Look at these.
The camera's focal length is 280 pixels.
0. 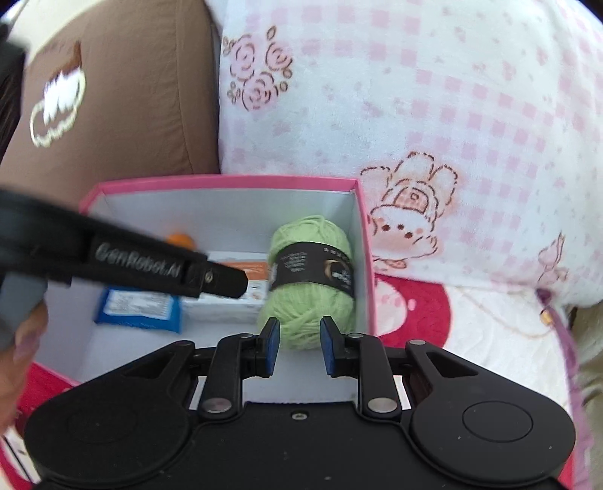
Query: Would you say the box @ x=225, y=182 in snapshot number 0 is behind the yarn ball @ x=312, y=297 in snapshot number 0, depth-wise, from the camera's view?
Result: Yes.
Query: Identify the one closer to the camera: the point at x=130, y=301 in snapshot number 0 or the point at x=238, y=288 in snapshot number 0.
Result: point at x=238, y=288 in snapshot number 0
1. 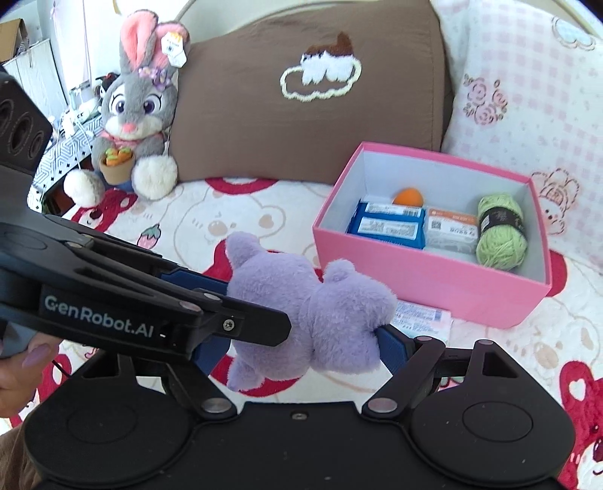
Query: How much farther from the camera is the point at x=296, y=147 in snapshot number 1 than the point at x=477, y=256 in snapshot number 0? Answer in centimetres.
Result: 21.9
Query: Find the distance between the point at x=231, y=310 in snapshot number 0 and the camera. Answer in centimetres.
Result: 24.4
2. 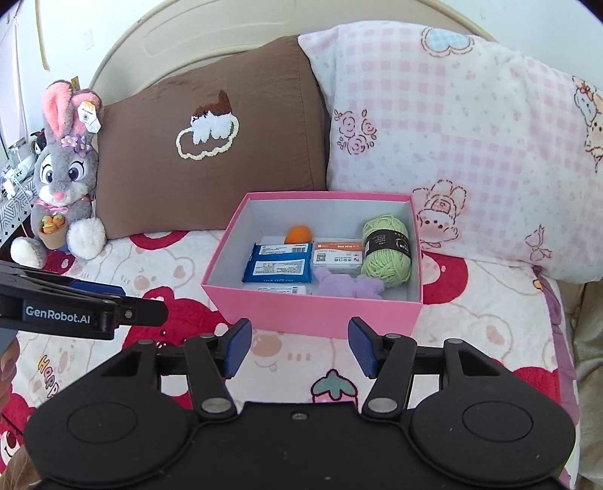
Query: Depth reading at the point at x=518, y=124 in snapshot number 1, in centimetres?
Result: 27.0
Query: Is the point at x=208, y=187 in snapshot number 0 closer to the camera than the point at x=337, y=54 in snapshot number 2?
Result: Yes.
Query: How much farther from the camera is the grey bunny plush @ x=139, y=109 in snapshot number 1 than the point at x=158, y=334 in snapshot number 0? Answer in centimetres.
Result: 24.5
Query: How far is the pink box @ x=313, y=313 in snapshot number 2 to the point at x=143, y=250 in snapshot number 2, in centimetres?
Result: 46.2
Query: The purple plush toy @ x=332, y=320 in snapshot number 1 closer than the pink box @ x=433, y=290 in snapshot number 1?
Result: Yes.
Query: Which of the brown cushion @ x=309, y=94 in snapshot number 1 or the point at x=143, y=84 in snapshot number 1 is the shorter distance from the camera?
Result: brown cushion @ x=309, y=94 in snapshot number 1
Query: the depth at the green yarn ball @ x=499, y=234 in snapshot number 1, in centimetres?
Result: 30.3
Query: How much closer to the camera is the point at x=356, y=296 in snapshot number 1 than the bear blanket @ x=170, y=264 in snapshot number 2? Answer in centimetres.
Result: 42.1
